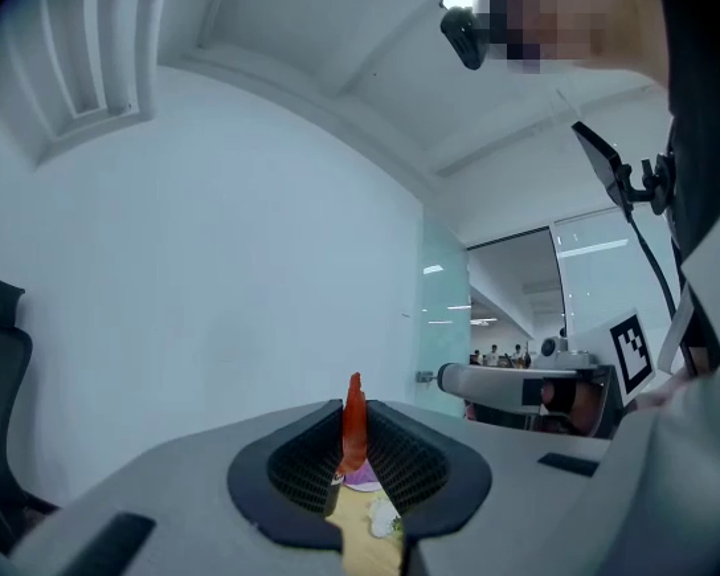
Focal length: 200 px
Is point (381, 372) in excess of 50 cm from the lens?
=> yes
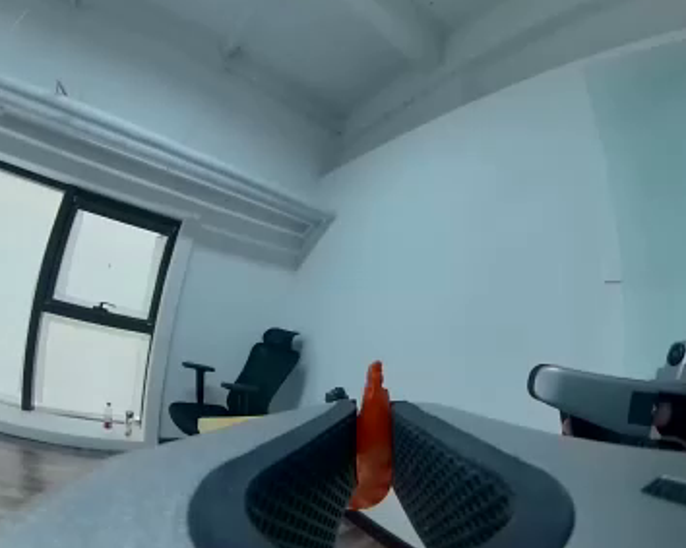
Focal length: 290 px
Is point (303, 140) in excess of 600 cm from the lens?
=> no
